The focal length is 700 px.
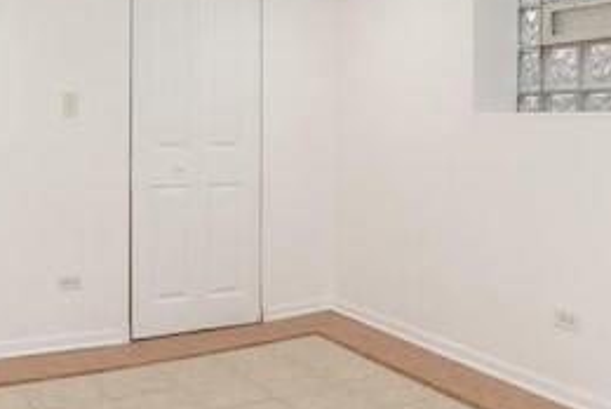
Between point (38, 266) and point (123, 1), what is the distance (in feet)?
5.19

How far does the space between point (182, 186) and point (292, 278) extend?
1.01 meters

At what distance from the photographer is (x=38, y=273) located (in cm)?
381

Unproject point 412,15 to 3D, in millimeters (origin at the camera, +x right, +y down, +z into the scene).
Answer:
(613, -1116, 4084)

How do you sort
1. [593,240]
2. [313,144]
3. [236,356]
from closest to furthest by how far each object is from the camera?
[593,240] < [236,356] < [313,144]

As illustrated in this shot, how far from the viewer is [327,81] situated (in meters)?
4.74

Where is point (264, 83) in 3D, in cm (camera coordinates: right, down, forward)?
(-28, -79, 449)

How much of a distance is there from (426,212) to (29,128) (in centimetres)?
228

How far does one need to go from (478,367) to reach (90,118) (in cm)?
248

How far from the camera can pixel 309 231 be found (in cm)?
478

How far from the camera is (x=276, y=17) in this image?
14.7ft

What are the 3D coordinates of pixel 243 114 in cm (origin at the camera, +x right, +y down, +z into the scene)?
(-41, -59, 442)

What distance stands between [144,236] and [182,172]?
45 cm

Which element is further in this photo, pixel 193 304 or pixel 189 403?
pixel 193 304

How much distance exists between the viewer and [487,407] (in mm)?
3354

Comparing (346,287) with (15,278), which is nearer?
(15,278)

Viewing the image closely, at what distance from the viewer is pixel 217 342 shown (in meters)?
4.20

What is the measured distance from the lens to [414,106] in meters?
4.13

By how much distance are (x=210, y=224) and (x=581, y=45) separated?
2.31m

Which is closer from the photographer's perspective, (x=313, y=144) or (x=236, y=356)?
(x=236, y=356)

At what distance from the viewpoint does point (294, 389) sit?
3.50 metres

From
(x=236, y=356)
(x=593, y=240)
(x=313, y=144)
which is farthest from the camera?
(x=313, y=144)

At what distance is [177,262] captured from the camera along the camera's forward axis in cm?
428
